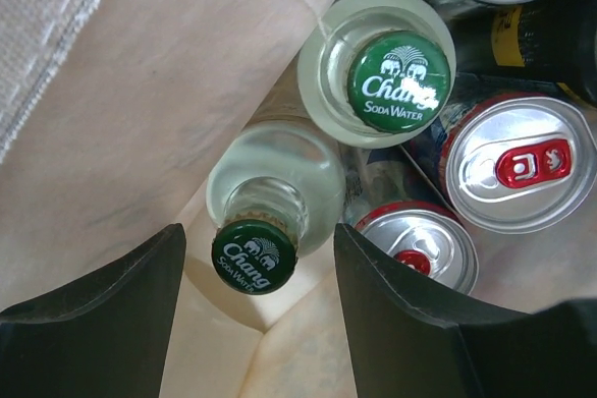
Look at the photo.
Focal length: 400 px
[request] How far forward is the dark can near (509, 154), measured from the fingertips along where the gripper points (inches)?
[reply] approximately 0.6 inches
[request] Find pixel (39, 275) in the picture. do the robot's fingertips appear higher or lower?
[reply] higher
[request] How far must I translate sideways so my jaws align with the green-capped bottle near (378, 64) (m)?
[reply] right: 0.033 metres
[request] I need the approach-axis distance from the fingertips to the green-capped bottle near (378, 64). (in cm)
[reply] approximately 0.7 centimetres
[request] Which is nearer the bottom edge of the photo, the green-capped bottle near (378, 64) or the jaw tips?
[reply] the jaw tips
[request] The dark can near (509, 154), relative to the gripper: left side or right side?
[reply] right
